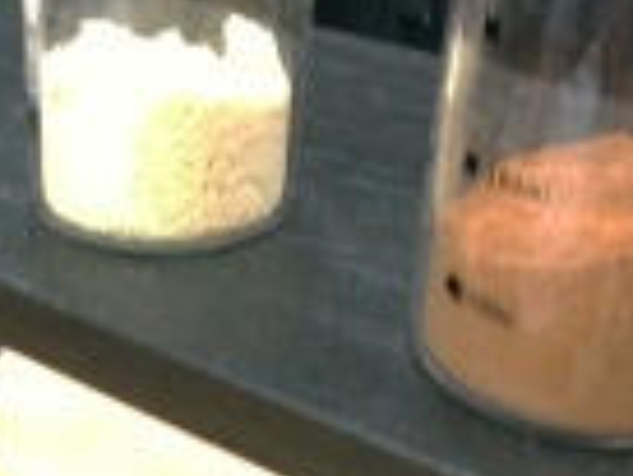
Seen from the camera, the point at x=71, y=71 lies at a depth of 7.6 in.
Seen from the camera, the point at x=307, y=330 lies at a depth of 7.3 in.
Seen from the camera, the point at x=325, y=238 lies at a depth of 8.6 in.
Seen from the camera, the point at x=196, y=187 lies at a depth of 7.9 in.
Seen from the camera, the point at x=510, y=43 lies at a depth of 5.5 in.
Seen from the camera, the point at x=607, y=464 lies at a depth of 6.2 in.
